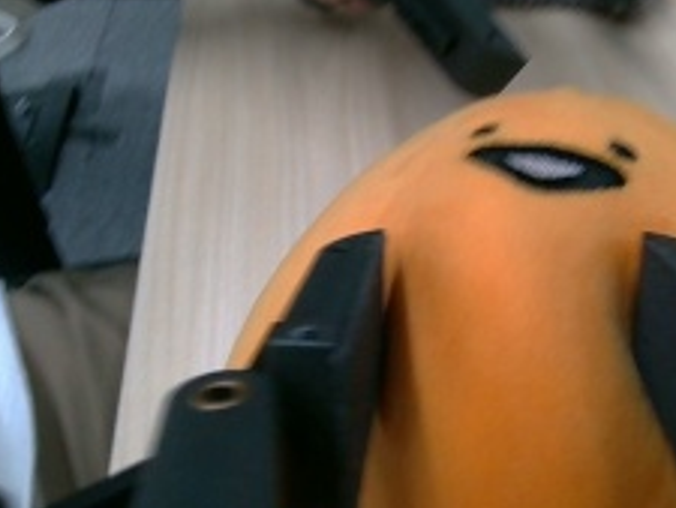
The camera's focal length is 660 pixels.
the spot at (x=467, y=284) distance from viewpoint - 0.096 m
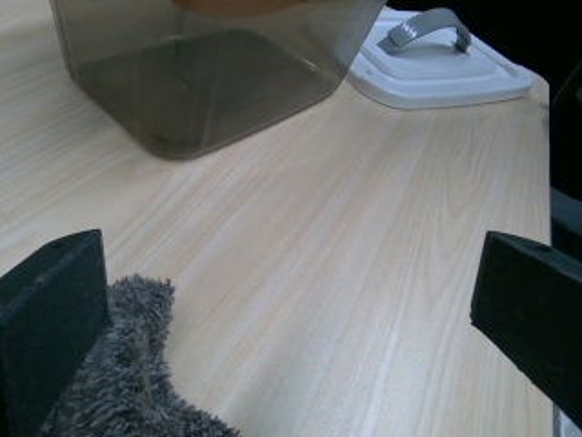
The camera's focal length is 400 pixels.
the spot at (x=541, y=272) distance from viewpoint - 0.070 m
